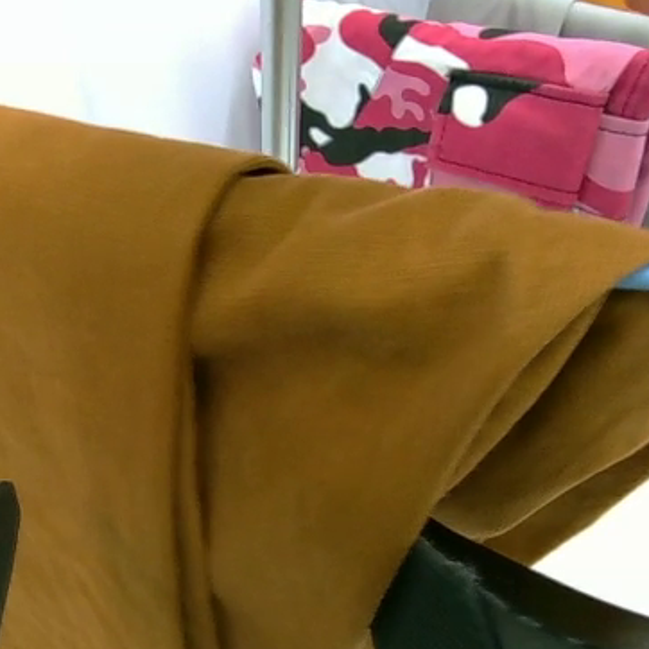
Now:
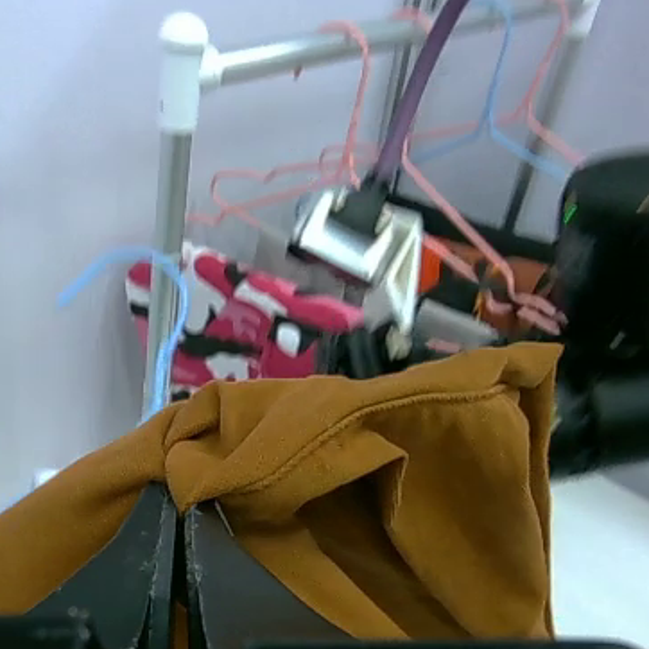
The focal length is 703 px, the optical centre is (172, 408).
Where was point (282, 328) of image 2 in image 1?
[460, 93]
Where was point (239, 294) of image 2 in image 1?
[399, 57]
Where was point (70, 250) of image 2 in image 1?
[178, 25]
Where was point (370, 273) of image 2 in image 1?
out of view
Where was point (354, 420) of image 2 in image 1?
moved
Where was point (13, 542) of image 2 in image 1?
moved
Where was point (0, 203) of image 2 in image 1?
out of view
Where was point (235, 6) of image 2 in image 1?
out of view
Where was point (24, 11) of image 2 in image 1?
out of view
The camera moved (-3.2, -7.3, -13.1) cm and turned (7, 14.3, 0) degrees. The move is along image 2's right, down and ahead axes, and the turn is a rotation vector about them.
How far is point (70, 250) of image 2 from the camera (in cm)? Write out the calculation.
In image 1: (178, 25)
Lens distortion: small
Corrected for the turn = (178, 25) rotated by (-7, -14.3, 0) degrees = (4, 121)
Disparity in y = 121 − 250 = -129 px
Pixels from centre = 121 − 408 = -287 px
Depth = (focal length × move down − pixels from centre × move ahead) ÷ disparity = (703 × (-7.3) − (-287) × (-13.1)) ÷ (-129) = (-5131.9 − 3759.7) ÷ (-129) = -8891.6 ÷ (-129) = 68.9 cm
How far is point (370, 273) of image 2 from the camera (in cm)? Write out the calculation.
In image 1: out of view, so can't triangulate
Depth ≈ 27.8 cm
